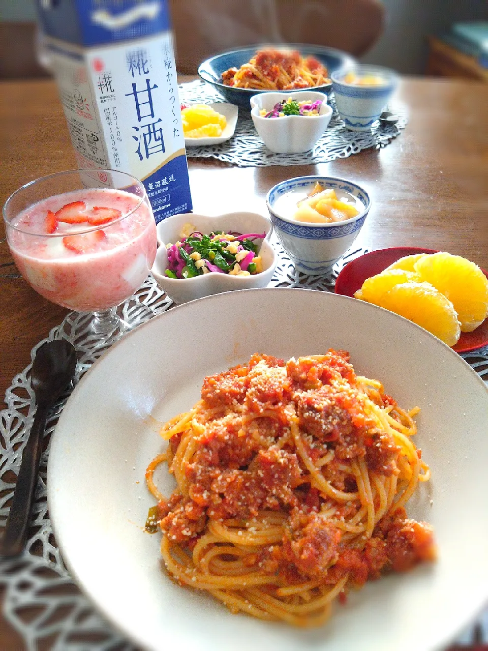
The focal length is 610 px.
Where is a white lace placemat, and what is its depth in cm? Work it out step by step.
Location: (263, 156)
Opposite edges: (181, 101), (395, 137)
Apparent size = √((395 − 181)² + (137 − 101)²) = 217 px
Physical size ≈ 26.7 cm
Distance = focal length × physical size / apparent size = 610 × 26.7 / 217 = 75.1 cm
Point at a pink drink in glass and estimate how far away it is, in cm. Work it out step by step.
Location: (85, 250)
Opposite edges: (12, 255), (155, 244)
Apparent size = √((155 − 12)² + (255 − 244)²) = 143 px
Physical size ≈ 10.6 cm
Distance = focal length × physical size / apparent size = 610 × 10.6 / 143 = 45.2 cm
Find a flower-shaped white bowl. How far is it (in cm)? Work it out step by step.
Location: (213, 277)
Opposite edges: (151, 269), (269, 243)
Apparent size = √((269 − 151)² + (269 − 243)²) = 121 px
Physical size ≈ 10.2 cm
Distance = focal length × physical size / apparent size = 610 × 10.2 / 121 = 51.4 cm
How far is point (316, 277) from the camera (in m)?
0.54
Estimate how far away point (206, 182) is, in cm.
69.2
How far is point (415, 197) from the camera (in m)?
0.65
